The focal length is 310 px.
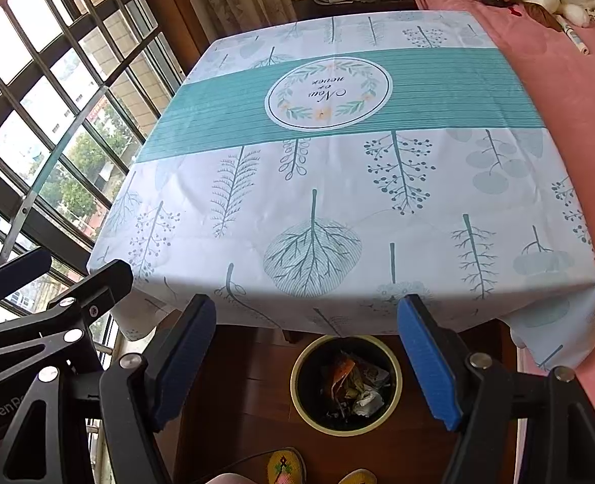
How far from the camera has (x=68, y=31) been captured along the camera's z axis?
48.1 cm

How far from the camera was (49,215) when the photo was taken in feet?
1.769

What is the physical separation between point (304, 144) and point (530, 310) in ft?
1.199

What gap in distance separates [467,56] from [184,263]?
0.559 metres

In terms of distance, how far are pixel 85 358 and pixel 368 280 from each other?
0.249 metres

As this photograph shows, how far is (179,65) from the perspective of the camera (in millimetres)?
948

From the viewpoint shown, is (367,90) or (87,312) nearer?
(87,312)

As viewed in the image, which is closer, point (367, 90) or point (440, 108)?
point (440, 108)

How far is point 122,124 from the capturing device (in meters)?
0.739

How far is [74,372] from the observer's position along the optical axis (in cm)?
8.0

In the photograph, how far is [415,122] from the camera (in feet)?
1.210

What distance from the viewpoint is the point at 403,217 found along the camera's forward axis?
311 millimetres

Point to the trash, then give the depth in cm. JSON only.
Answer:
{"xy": [357, 389], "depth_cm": 69.9}

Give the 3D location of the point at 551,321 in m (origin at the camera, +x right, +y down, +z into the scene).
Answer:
(0.307, 0.108, 0.278)

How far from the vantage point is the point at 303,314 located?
33.9cm

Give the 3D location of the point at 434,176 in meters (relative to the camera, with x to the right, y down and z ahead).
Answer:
(0.155, -0.072, 0.323)

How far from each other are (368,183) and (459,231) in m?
0.117

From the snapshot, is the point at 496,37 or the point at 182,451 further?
the point at 182,451
